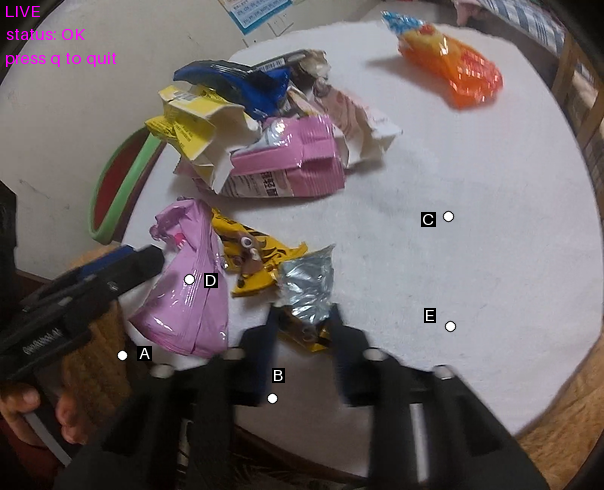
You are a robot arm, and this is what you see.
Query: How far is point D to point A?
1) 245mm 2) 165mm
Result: 2
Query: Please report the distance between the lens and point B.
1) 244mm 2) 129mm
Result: 2
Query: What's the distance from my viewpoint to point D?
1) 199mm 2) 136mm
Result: 2
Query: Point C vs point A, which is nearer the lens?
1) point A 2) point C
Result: 2
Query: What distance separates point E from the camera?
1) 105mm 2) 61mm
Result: 1
